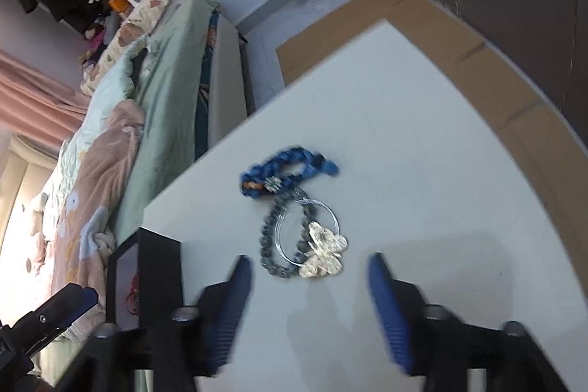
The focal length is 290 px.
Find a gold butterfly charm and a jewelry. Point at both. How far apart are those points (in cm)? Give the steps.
Gold butterfly charm: at (327, 245), depth: about 20.7 cm
Jewelry: at (266, 179), depth: about 25.6 cm
Difference across the image: about 7.2 cm
Depth difference = 25.6 - 20.7 = 4.9 cm
Straight-line distance = sqrt(difference across the image^2 + depth difference^2) = sqrt(7.2^2 + 4.9^2) = 8.7 cm
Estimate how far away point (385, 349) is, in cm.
15.2
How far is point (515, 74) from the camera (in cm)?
57.3
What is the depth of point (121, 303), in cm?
28.9
